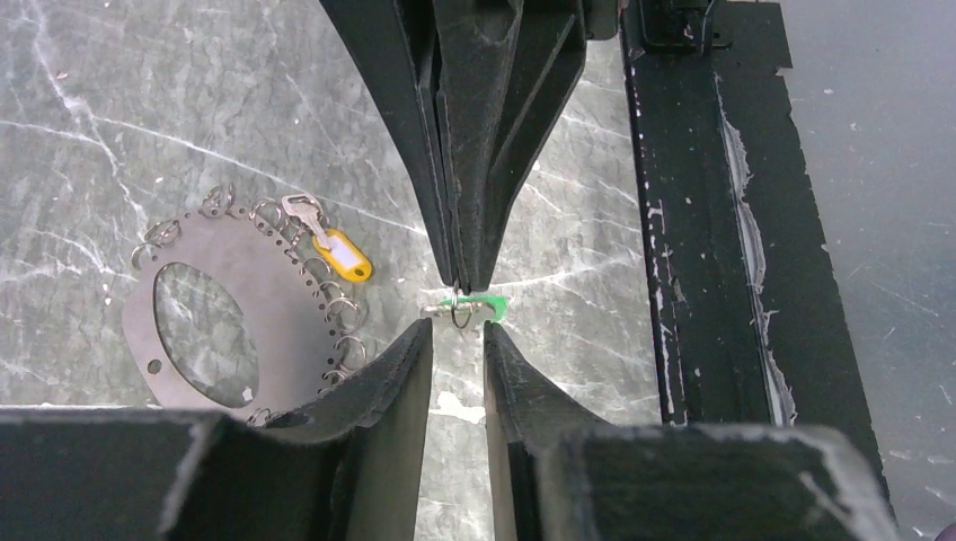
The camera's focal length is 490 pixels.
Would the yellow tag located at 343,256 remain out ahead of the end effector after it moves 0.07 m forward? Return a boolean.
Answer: true
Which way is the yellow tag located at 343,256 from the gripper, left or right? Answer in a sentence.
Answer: Relative to the end effector, the yellow tag located at 343,256 falls on the left.
